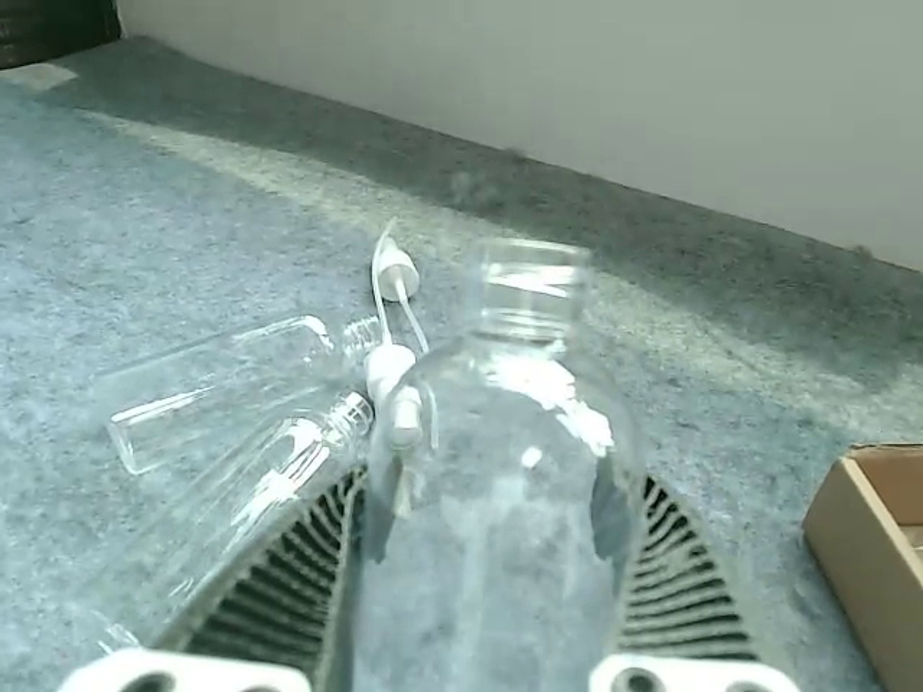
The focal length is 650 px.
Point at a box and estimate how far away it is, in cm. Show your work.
Location: (880, 534)
Edge pixels: (862, 446), (862, 648)
Size in pixels = 648 - 446 = 202 px
True size ~ 6.6 cm
Depth = focal length * true size / size in pixels = 650 * 6.6 / 202 = 21.2 cm
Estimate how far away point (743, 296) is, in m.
0.36
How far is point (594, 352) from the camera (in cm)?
32.1
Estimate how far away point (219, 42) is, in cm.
59.9
